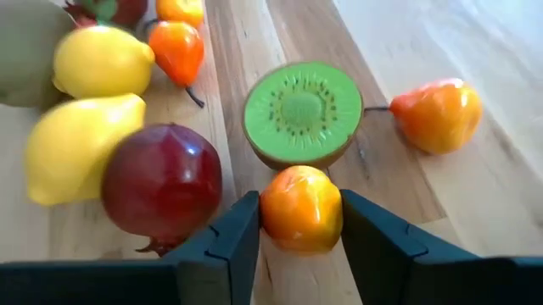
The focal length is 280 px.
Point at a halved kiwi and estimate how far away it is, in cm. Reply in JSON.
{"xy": [302, 113], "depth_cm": 11.2}
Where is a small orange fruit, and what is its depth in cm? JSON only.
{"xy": [300, 197], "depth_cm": 8.9}
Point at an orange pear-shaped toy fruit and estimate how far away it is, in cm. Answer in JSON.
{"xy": [438, 111], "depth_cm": 11.3}
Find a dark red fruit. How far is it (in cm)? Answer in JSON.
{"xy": [163, 178], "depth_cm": 9.7}
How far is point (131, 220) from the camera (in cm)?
9.9
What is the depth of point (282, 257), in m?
0.12
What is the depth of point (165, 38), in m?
0.15
